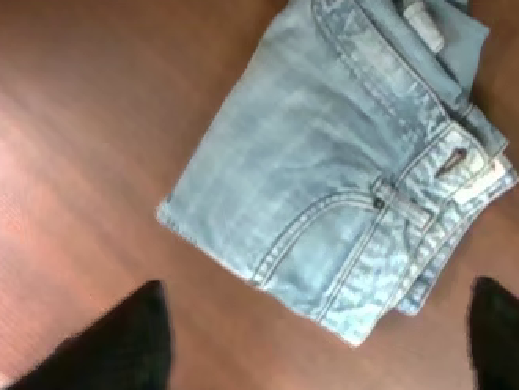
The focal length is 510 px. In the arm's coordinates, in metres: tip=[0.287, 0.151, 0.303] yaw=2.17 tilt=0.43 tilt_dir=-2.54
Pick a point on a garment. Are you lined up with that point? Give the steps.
Garment: pixel (348, 170)
Going straight down, the gripper lands at: (321, 162)
Error right in the image ≈ 0.019 m
Error up in the image ≈ -0.006 m
Image right, in the arm's axes = (cos(yaw), sin(yaw)) = (cos(2.17), sin(2.17)) = (-0.564, 0.826)
Image up, in the arm's axes = (-sin(yaw), cos(yaw)) = (-0.826, -0.564)
Move = error right × image right + error up × image up = 0.019 × (-0.564, 0.826) + (-0.006) × (-0.826, -0.564) = (-0.006, 0.019) m
Target = tip + move = (0.287, 0.151) + (-0.006, 0.019) = (0.281, 0.170) m
Length of the move = √((-0.006)² + 0.019²) = 0.01992 m
Lined up (within 0.02 m)? 0.01992 < 0.02, so yes
